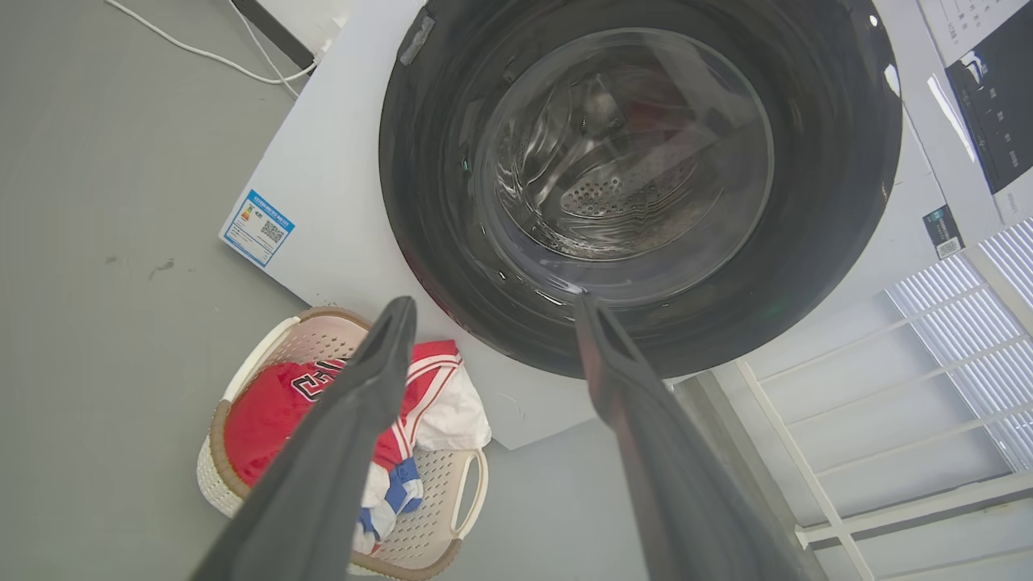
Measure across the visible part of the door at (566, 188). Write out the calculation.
Physical span ≈ 48.5 cm
Opposite edges: (382, 188), (889, 188)
Apparent span = 889 - 382 = 507 px
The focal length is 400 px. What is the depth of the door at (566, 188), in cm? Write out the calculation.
Depth = focal length · physical span / apparent span = 400 · 48.5 / 507 = 38.3 cm
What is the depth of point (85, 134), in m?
0.535
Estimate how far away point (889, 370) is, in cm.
152.2
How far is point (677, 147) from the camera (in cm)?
43.0
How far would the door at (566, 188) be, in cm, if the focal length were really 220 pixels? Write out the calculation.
Depth = focal length · physical span / apparent span = 220 · 48.5 / 507 = 21.0 cm
